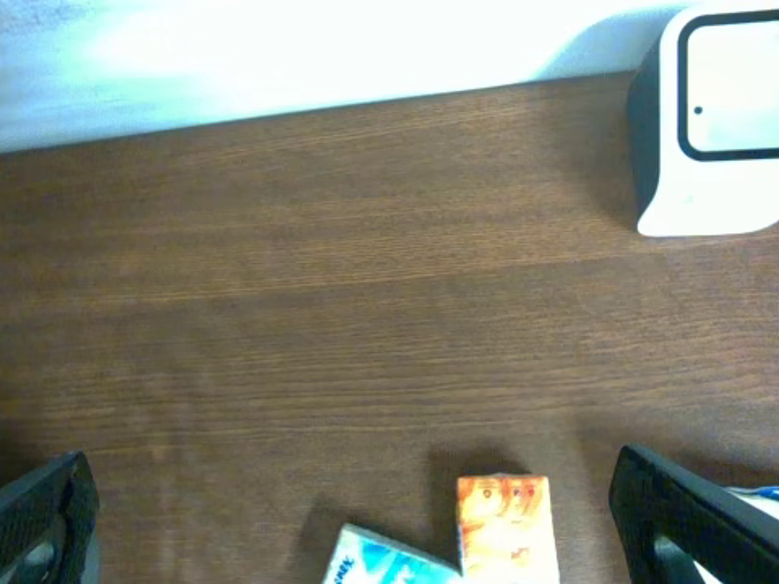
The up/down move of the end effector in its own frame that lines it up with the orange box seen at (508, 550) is 19.2 centimeters down.
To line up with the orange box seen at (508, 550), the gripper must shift right.
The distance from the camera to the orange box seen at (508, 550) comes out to 29.9 centimeters.
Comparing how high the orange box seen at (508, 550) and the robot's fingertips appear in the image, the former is lower.
